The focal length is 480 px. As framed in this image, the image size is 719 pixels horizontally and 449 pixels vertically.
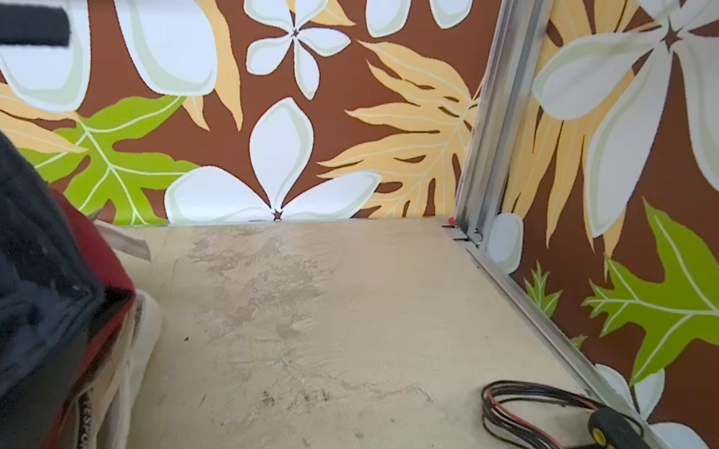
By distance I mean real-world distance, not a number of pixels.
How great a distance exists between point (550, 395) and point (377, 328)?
11.7 centimetres

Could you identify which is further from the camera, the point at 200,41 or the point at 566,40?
the point at 566,40

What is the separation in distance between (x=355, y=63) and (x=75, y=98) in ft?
0.854

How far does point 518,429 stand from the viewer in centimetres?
25.3

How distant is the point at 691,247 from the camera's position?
0.347 meters

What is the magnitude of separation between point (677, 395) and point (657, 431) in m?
0.034

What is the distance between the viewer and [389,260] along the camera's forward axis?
43.9 centimetres

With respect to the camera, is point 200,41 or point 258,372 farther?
point 200,41

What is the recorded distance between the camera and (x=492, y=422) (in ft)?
0.873

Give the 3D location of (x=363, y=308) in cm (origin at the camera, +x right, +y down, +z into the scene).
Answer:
(0.2, 6.1, 36.8)

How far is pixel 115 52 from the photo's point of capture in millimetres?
418

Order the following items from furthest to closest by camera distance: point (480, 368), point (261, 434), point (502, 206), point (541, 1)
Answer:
point (502, 206), point (541, 1), point (480, 368), point (261, 434)

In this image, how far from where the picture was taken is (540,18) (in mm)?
489

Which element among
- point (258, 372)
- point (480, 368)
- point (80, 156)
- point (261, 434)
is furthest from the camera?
point (80, 156)

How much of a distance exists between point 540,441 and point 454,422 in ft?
0.161

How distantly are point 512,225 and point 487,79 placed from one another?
0.465 ft

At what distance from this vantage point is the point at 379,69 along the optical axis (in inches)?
19.51

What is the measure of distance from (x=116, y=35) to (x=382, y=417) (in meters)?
0.368

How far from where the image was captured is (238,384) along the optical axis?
0.281 meters

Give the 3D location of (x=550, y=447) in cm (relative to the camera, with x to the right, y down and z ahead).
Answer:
(9.5, 10.6, 24.4)

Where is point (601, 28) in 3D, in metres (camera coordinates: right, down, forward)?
(0.188, -0.141, 0.430)

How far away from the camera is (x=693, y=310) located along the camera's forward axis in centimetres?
34.3

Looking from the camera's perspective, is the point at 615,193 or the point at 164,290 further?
the point at 615,193
